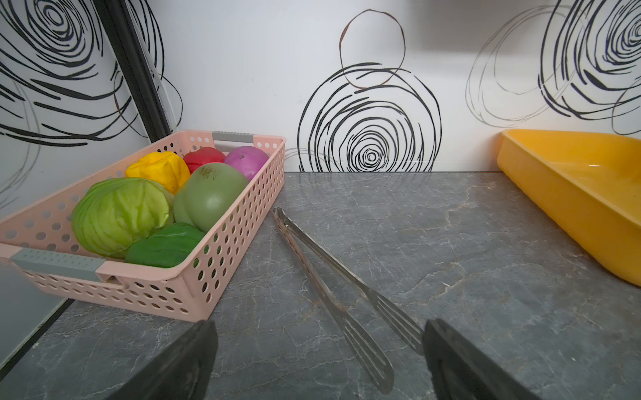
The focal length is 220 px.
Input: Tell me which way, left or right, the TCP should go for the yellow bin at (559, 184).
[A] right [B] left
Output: [A]
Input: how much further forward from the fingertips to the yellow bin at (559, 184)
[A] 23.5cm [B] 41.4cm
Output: [A]
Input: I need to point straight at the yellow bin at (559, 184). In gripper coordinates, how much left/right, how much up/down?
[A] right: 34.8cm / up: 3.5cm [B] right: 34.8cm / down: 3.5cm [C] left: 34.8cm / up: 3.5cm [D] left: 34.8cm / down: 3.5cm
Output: [B]
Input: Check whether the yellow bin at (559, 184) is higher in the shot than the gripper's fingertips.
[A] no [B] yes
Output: [B]
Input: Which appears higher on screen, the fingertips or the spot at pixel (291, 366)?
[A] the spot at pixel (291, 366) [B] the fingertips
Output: [B]
